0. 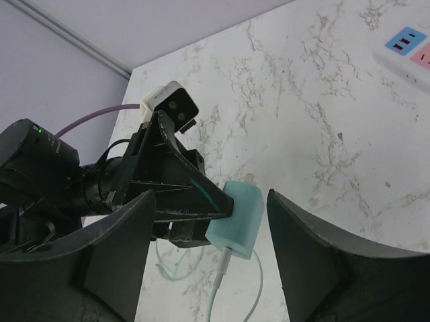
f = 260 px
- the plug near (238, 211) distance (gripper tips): 32 millimeters
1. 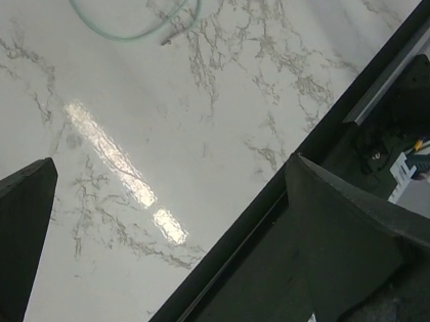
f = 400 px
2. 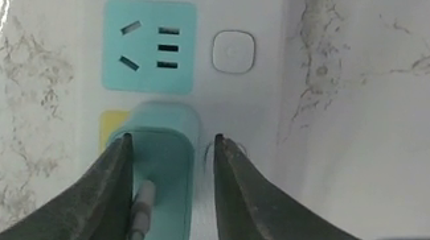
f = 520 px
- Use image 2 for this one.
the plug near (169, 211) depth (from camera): 156 millimeters
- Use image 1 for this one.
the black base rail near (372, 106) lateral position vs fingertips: 258 millimeters to the right
